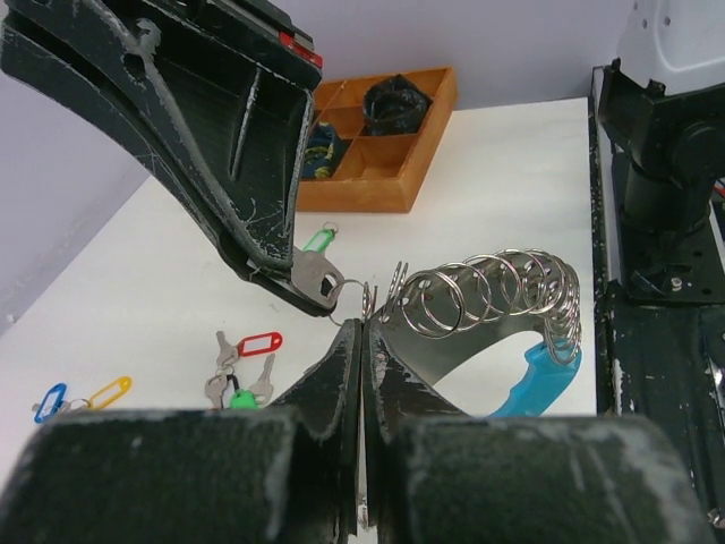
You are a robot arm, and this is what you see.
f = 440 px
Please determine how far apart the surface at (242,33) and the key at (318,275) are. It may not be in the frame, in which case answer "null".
The actual distance between the surface at (242,33) and the key at (318,275) is close to 0.093 meters.
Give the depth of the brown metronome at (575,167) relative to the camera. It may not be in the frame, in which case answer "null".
null
